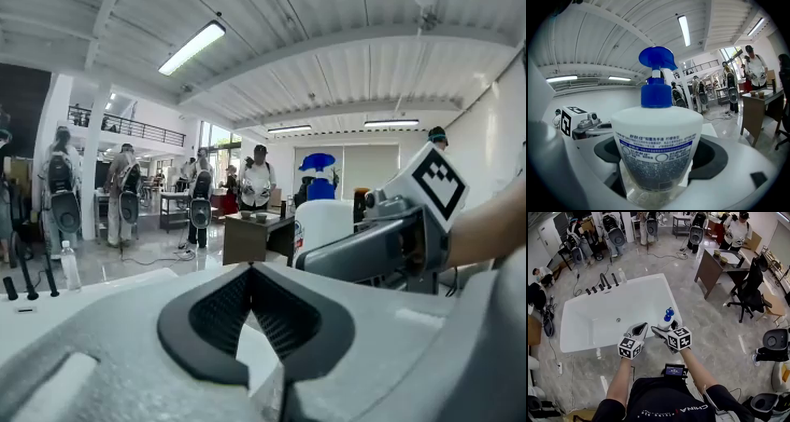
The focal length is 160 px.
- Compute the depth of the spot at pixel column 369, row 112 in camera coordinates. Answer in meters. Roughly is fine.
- Around 2.6 meters.
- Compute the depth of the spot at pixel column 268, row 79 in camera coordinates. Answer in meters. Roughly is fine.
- Around 2.2 meters.
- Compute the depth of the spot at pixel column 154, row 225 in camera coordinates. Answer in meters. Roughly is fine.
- Around 3.0 meters.
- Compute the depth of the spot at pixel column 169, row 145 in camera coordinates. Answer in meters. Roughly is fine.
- Around 5.3 meters.
